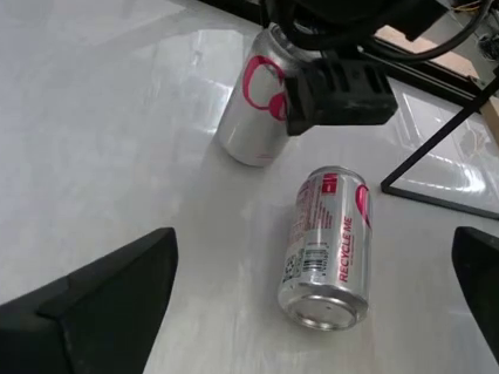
For the can near 322,292, the width is 5.9 cm.
The object referred to as the can near 322,292 is roughly 12.7 cm long.
The depth of the can near 322,292 is 24.9 cm.
